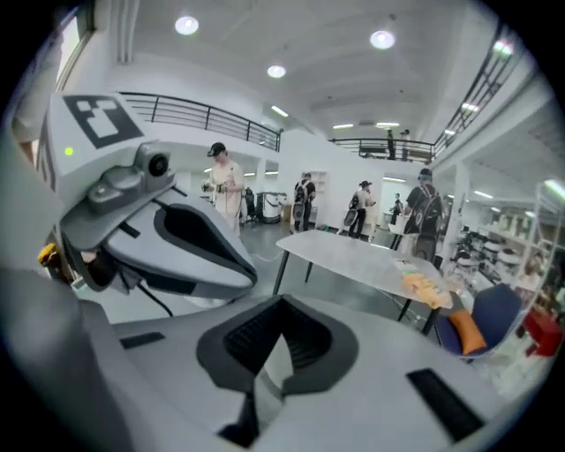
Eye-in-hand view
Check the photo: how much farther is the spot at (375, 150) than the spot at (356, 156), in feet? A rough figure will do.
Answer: 2 ft
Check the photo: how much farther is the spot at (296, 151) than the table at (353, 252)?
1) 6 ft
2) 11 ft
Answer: 2
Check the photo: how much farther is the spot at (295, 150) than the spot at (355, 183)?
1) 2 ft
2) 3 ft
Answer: 2
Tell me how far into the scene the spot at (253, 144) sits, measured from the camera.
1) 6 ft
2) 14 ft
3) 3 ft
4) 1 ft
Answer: 2
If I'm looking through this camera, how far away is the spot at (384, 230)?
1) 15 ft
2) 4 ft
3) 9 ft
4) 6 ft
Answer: 1
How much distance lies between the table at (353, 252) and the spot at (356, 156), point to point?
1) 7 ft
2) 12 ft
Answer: 2
